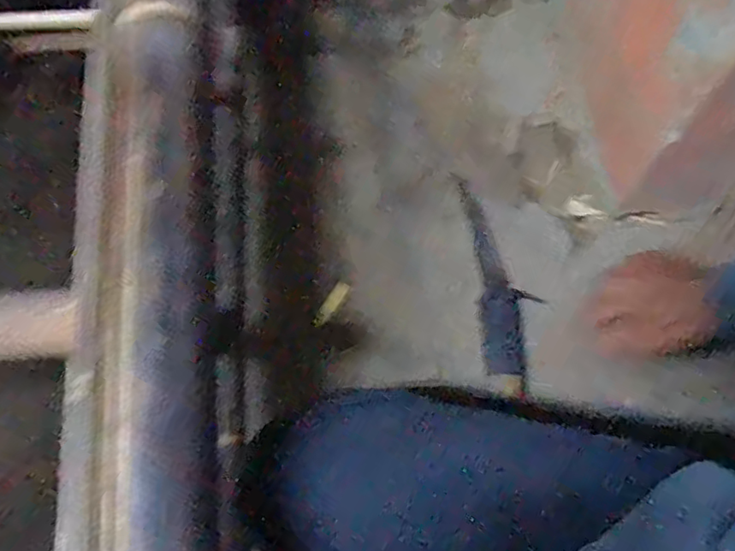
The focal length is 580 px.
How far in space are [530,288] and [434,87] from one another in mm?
297

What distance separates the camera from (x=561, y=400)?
2.066 ft

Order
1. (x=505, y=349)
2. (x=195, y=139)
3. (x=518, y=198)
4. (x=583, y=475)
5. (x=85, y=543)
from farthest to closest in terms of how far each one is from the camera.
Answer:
(x=518, y=198), (x=505, y=349), (x=583, y=475), (x=195, y=139), (x=85, y=543)

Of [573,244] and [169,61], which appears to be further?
[573,244]

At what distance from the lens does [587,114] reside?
2.464 feet

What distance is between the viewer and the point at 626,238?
71.1cm

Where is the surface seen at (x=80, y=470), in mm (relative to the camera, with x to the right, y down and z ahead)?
(-154, 104, 313)

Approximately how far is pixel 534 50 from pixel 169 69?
55.3cm

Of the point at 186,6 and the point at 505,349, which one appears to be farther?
the point at 505,349

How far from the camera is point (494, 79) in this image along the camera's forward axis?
30.52 inches

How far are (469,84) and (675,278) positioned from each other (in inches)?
16.49

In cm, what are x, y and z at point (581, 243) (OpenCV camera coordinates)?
(26.8, -4.0, 71.6)

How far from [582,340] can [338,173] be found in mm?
352

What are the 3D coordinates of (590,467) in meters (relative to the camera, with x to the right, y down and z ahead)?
(0.174, 0.149, 0.445)

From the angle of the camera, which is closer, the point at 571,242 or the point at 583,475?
the point at 583,475

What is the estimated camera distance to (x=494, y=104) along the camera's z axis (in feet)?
2.528

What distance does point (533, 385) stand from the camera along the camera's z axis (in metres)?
0.641

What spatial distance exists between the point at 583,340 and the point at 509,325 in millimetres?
86

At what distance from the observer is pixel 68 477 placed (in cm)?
31.2

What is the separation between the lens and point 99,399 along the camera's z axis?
32.3 centimetres

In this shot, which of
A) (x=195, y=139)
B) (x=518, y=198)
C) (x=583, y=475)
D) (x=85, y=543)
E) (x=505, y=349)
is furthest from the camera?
(x=518, y=198)

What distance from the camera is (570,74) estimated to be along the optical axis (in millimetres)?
761

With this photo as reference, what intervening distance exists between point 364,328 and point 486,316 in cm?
14.7
